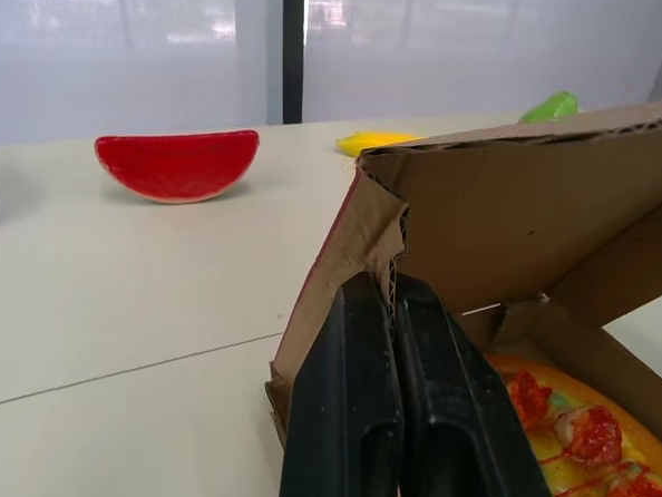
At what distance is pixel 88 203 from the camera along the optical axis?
416mm

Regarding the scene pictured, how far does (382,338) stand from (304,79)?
2.775 feet

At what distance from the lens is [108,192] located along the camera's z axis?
17.18 inches

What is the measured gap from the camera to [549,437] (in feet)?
0.673

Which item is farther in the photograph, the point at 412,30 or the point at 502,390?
the point at 412,30

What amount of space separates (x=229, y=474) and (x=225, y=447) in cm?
1.4

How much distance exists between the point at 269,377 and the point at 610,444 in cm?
18.0

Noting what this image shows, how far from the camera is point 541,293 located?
0.886ft

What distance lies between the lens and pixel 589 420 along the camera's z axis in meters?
0.208

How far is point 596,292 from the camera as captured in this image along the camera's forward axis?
0.247 meters

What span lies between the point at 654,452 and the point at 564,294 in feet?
0.300

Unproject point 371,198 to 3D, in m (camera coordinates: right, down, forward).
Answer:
(0.008, -0.009, 0.082)

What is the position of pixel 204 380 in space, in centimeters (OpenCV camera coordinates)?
(-7.4, 7.8, 25.9)

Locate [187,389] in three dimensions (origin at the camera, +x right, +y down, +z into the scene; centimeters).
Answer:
(-8.2, 8.1, 25.3)

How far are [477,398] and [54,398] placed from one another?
0.851ft

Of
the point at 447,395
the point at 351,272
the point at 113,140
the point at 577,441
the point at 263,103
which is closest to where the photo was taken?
the point at 447,395

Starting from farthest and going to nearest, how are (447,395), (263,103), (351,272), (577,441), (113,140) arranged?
(263,103), (113,140), (577,441), (351,272), (447,395)

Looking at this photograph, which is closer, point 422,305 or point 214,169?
point 422,305

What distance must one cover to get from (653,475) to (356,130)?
540 millimetres

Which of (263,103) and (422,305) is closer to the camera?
(422,305)

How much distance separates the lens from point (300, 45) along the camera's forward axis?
2.500 ft

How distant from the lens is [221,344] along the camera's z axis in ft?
0.928

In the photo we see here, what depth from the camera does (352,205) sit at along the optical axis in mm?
88
